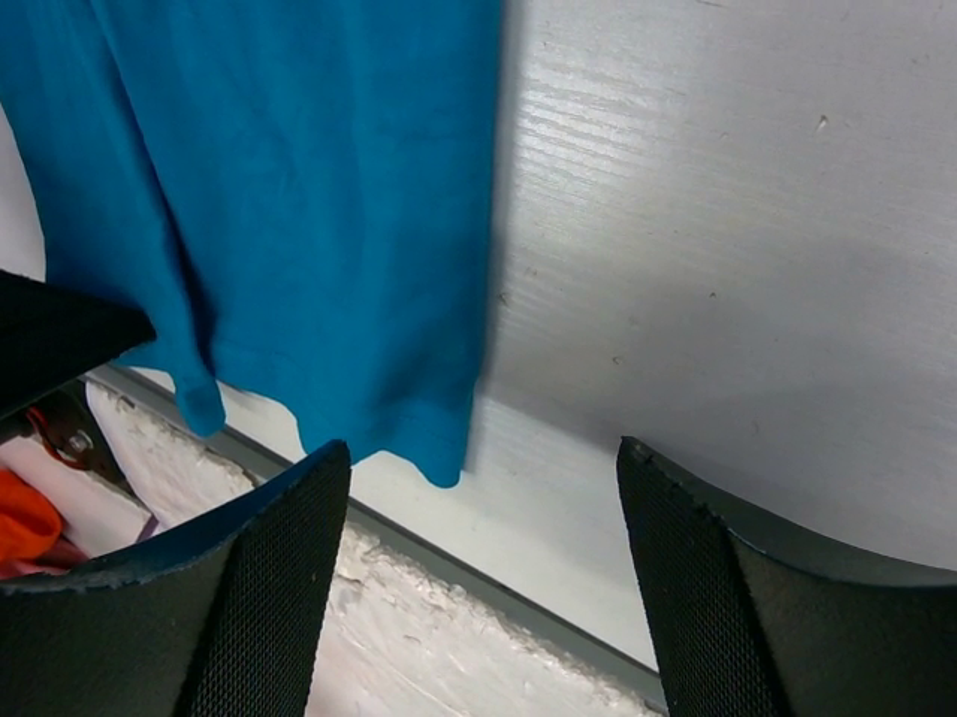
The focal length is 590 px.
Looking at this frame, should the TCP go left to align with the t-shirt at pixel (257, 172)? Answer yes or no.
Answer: Yes
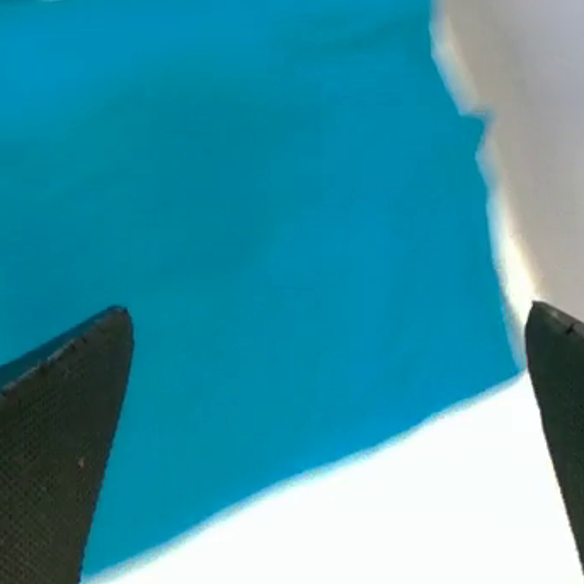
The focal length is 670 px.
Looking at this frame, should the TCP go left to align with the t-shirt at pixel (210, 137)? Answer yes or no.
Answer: Yes
